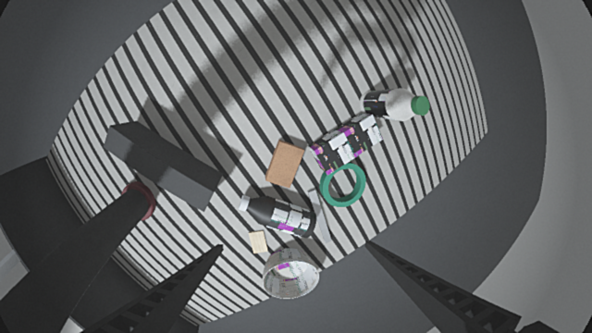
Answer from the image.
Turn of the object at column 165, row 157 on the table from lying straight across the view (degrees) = 33 deg
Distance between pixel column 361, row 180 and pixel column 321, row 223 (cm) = 13 centimeters
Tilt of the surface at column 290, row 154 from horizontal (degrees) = 0 deg
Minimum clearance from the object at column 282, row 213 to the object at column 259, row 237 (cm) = 4 centimeters
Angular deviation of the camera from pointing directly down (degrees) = 19 deg
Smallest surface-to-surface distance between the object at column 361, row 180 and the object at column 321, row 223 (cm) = 1 centimeter
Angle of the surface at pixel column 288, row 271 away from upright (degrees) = 90 deg
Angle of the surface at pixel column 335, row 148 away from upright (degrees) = 90 deg
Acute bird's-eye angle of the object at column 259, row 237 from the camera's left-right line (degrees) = 84 deg
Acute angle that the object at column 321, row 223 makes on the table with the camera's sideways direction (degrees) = 72 deg
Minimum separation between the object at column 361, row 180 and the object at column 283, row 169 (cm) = 6 centimeters
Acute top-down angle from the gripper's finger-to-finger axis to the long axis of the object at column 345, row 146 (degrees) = 30 deg
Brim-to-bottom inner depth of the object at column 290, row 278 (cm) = 6 centimeters
